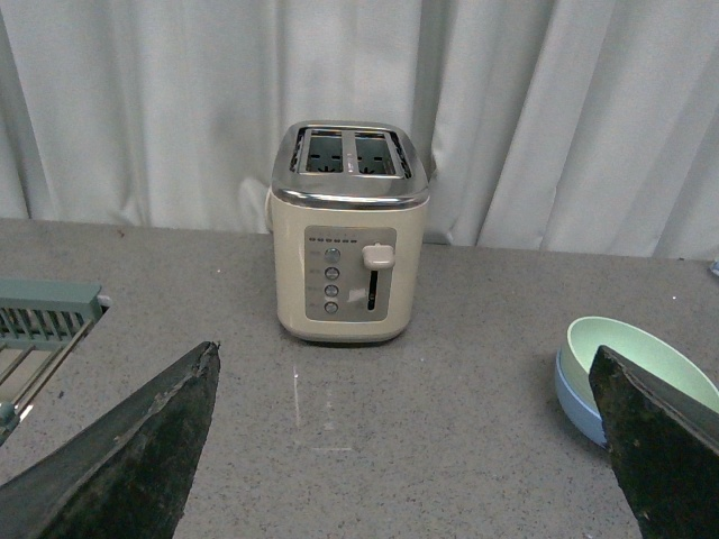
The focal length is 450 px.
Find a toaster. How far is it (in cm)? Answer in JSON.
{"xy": [348, 195], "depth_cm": 39.5}
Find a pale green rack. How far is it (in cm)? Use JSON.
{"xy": [46, 314], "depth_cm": 55.5}
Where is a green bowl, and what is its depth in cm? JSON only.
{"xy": [590, 331], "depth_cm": 43.7}
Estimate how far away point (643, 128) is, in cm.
60.3
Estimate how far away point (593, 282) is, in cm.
65.3
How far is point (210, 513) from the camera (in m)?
0.334
